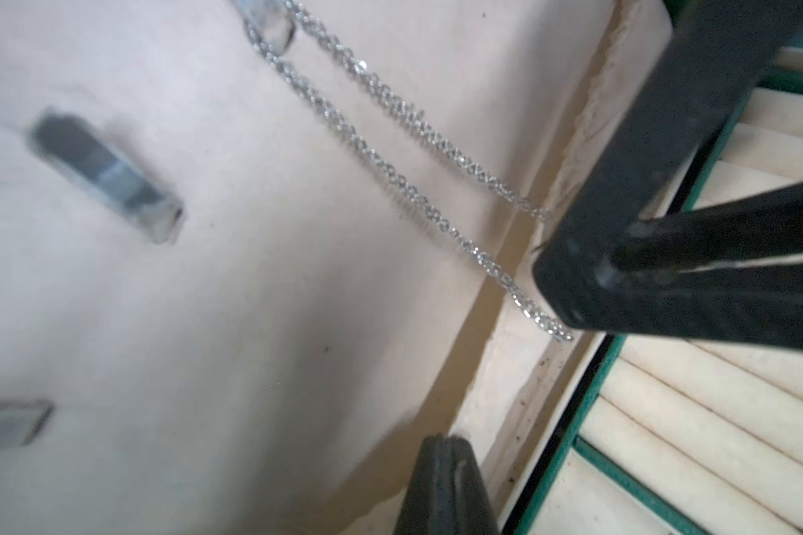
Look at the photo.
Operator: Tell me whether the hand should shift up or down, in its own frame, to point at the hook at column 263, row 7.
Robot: up
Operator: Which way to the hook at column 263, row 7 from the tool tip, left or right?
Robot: left
